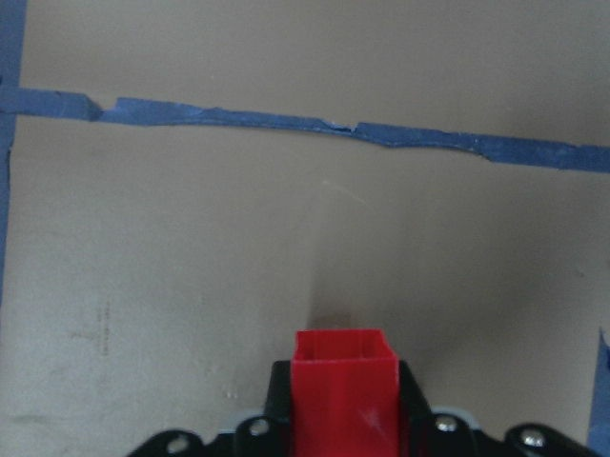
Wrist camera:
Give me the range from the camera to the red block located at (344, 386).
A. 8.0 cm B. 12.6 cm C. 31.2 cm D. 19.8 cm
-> B.
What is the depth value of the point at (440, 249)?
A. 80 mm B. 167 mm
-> B.
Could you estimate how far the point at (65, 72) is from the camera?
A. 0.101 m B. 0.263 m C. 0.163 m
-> C.
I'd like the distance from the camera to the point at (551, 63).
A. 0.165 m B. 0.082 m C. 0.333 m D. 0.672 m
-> A.
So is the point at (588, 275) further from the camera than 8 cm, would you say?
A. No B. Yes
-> B.
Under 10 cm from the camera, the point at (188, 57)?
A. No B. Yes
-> A.
